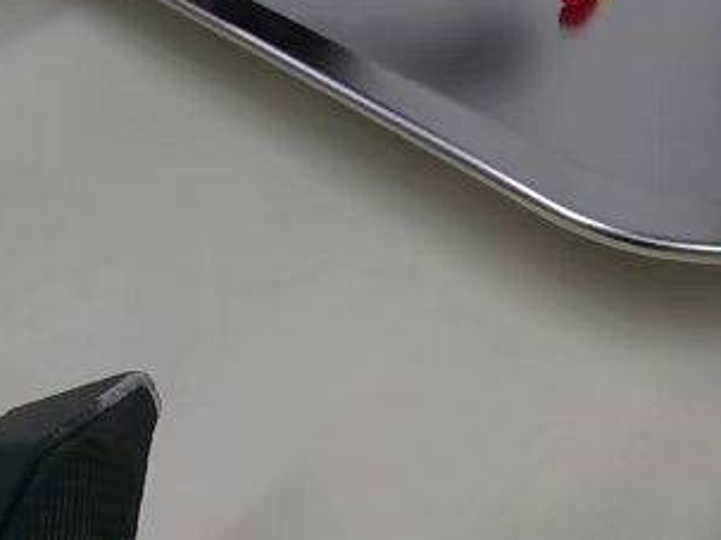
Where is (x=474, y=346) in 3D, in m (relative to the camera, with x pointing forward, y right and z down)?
(0.161, 0.020, 0.013)

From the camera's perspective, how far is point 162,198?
0.684 feet

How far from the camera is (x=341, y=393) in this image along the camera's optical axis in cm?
16.0

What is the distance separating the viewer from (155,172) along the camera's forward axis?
21.6cm

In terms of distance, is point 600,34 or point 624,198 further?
point 600,34

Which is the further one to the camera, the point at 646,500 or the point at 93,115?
the point at 93,115

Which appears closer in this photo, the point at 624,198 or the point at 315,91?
the point at 624,198

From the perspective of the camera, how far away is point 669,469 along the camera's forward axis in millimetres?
135

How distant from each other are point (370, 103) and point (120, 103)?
0.09 m

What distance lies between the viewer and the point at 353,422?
155 millimetres

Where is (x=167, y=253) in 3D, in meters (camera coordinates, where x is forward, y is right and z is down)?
(0.195, -0.040, -0.003)

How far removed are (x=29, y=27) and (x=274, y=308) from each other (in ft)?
0.49

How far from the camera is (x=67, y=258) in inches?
7.92

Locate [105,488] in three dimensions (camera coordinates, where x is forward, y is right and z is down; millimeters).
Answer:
(85, -23, 20)

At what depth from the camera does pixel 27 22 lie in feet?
0.92

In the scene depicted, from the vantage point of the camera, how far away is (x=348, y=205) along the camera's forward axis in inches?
7.65

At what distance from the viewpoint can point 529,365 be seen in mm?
155

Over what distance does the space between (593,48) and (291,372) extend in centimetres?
10.9

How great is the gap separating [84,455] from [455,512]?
7.2cm

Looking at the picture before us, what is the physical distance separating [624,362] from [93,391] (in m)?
0.09

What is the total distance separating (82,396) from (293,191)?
114 mm
